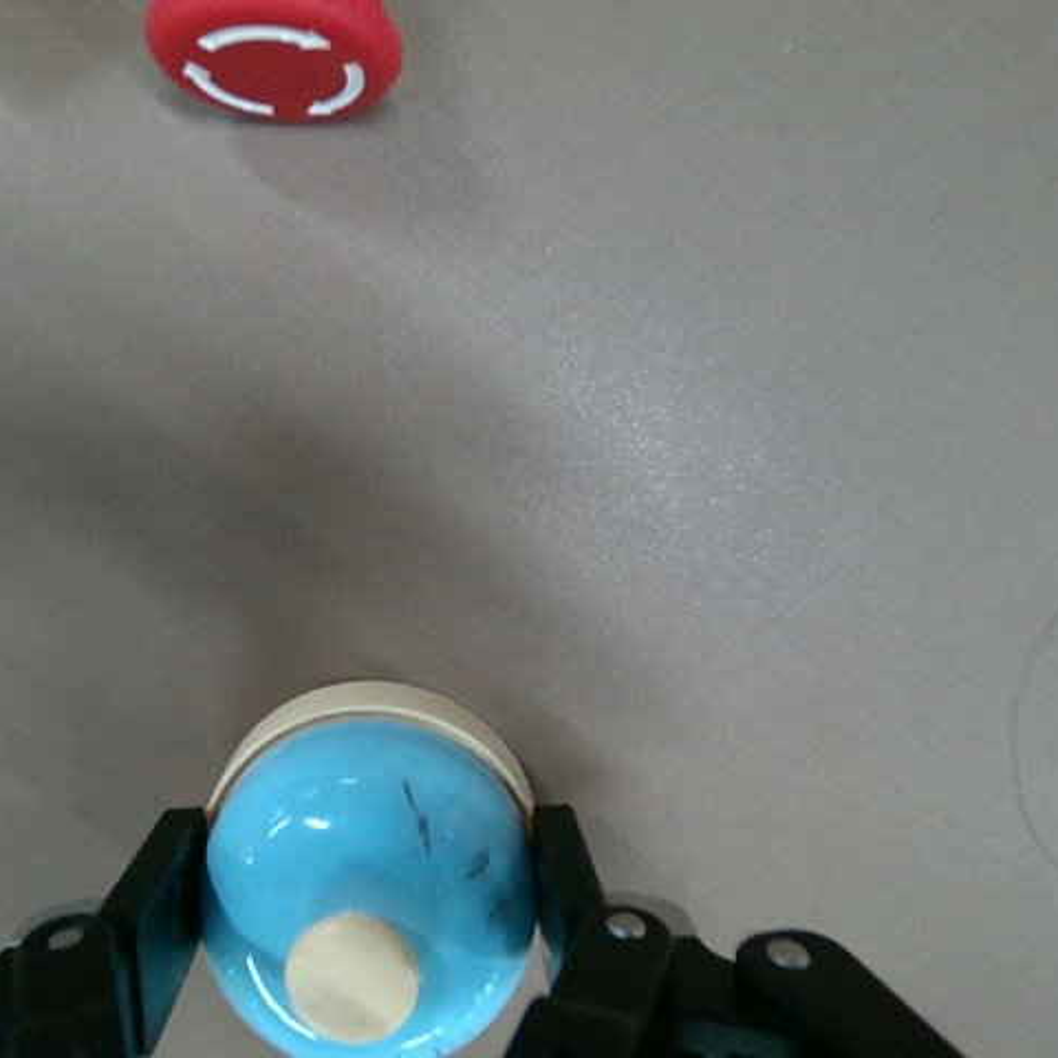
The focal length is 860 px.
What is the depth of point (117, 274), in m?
0.152
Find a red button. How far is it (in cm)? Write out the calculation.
Pixel: (272, 51)
Edge pixels: (157, 62), (404, 62)
Apparent size = 404 - 157 = 247 px
Actual size ~ 3.7 cm
Distance from the camera = focal length * actual size / apparent size = 860 * 3.7 / 247 = 12.9 cm
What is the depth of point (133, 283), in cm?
15.2
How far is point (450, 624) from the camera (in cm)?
16.0
